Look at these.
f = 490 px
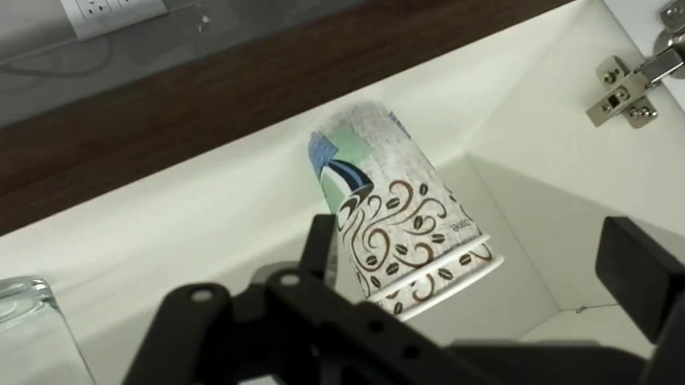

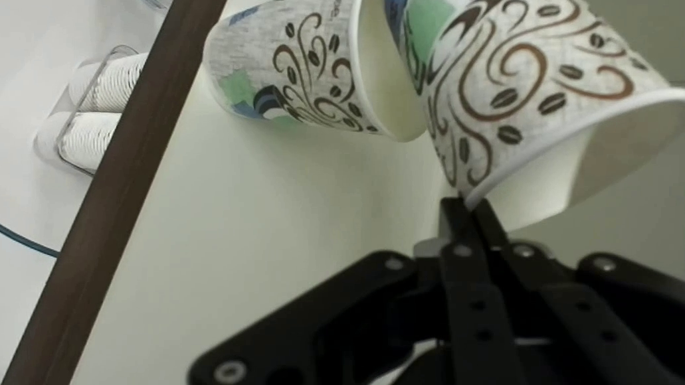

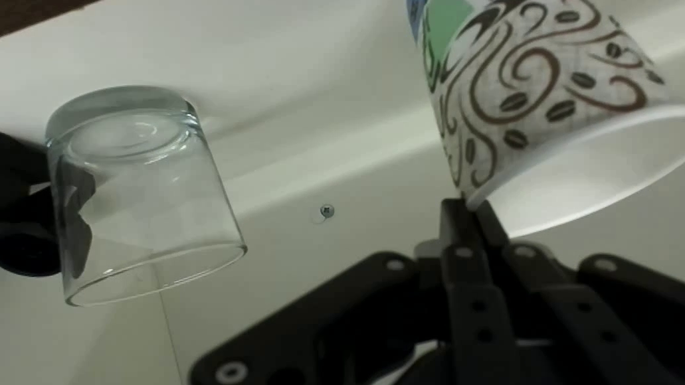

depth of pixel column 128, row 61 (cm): 21.0
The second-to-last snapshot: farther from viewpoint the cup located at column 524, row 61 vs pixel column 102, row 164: pixel column 102, row 164
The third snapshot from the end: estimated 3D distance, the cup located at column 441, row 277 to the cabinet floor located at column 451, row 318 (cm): 32.8
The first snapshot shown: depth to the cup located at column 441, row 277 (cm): 25.8
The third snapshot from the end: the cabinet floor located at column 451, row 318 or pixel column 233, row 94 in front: pixel column 233, row 94
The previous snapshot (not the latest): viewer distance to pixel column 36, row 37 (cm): 83.7
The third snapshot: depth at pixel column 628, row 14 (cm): 33.9
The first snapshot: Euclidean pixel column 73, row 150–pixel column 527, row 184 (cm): 43.8
